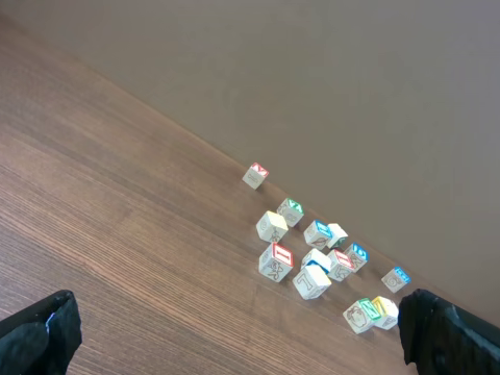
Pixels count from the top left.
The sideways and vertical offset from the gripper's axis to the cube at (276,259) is 3.6 cm right and 18.1 cm down.
